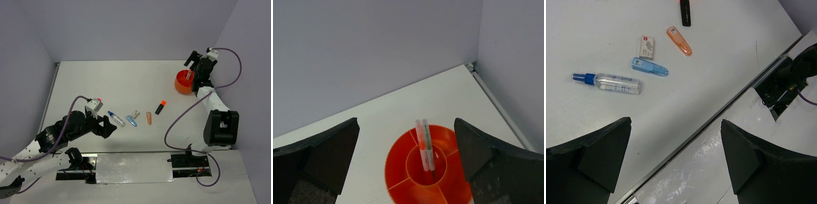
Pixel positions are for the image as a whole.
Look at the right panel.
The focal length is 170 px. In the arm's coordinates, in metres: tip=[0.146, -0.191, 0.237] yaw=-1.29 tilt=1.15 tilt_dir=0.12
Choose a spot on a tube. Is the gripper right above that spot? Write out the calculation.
Tube: pixel (609, 82)
Spot straight below the gripper: (644, 135)
Gap right in the image ≈ -0.078 m
Gap up in the image ≈ 0.101 m
Image right, in the arm's axes = (cos(yaw), sin(yaw)) = (cos(-1.29), sin(-1.29)) = (0.277, -0.961)
Image up, in the arm's axes = (-sin(yaw), cos(yaw)) = (0.961, 0.277)
Move = gap right · image right + gap up · image up = -0.078 · (0.277, -0.961) + 0.101 · (0.961, 0.277) = (0.075, 0.103) m
New position = tip + move = (0.146, -0.191) + (0.075, 0.103) = (0.221, -0.088) m
Length of the move = √(0.075² + 0.103²) = 0.127 m
Lined up (within 0.02 m)? 0.127 ≥ 0.02, so no
